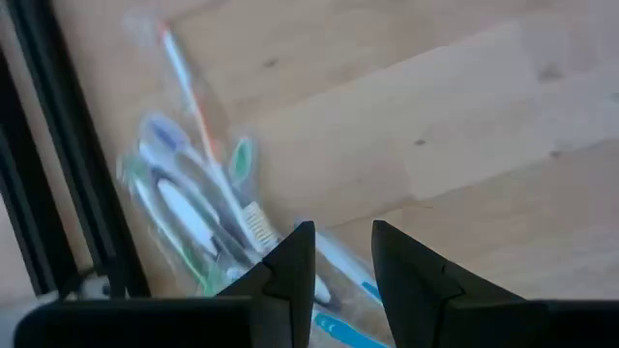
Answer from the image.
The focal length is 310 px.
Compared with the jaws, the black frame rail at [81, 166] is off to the left.
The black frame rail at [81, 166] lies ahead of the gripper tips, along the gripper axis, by 0.123 metres.
